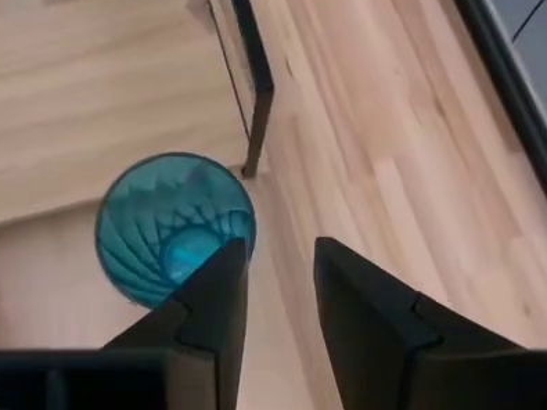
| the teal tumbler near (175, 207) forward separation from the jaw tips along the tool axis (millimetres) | 149 |
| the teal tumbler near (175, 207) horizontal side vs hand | left |
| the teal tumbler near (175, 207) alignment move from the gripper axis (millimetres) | left 52 / down 54 |
